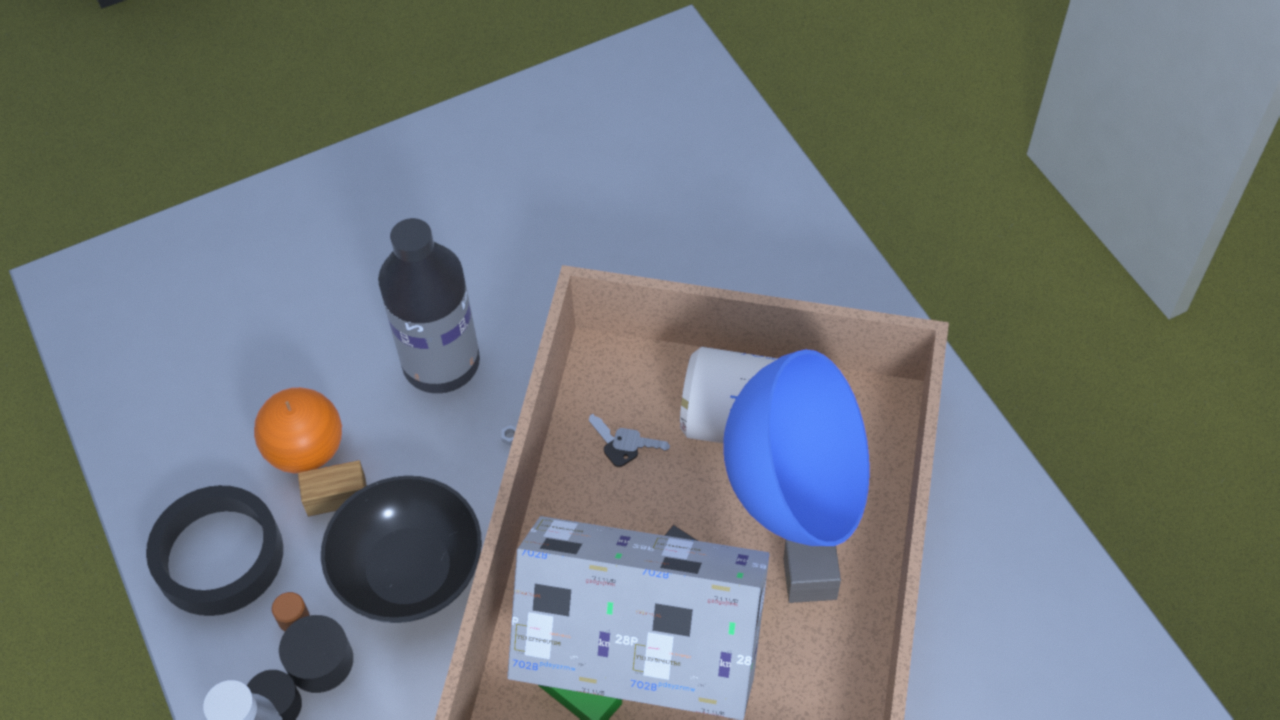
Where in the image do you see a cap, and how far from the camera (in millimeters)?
[278, 692], 1085 millimeters

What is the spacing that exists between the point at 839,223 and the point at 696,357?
9.09 inches

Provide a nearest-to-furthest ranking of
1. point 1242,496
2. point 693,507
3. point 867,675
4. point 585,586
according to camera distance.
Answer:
point 585,586, point 867,675, point 693,507, point 1242,496

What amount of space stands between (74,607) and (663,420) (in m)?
1.26

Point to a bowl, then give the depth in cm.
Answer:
(401, 549), 116.5 cm

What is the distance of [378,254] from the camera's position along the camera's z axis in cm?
132.1

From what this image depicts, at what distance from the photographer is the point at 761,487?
1039 millimetres

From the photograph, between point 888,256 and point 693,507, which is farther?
point 888,256

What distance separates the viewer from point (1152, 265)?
2.35 meters

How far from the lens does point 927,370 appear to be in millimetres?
1208

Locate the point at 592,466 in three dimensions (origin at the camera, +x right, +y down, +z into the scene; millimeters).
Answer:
(-37, 82, 1202)

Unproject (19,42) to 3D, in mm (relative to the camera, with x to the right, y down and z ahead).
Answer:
(-1090, -558, 2741)

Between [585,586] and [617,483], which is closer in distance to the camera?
[585,586]

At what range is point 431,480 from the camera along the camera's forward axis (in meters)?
1.16

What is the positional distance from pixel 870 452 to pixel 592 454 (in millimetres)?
214

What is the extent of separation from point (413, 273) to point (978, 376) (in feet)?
4.48

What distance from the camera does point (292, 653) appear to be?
1.10 metres

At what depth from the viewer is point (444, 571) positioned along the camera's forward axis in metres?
1.16

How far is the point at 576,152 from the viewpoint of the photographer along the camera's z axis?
1378mm
